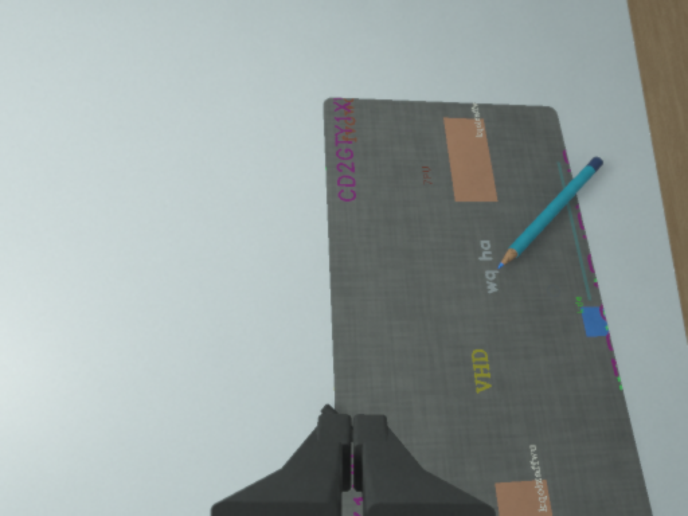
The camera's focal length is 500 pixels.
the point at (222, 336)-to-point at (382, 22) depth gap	117 millimetres
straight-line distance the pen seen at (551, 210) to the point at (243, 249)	238 millimetres
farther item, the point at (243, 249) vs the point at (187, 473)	the point at (243, 249)
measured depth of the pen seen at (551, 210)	390 millimetres
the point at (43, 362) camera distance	316 millimetres
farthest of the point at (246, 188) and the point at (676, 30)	the point at (676, 30)
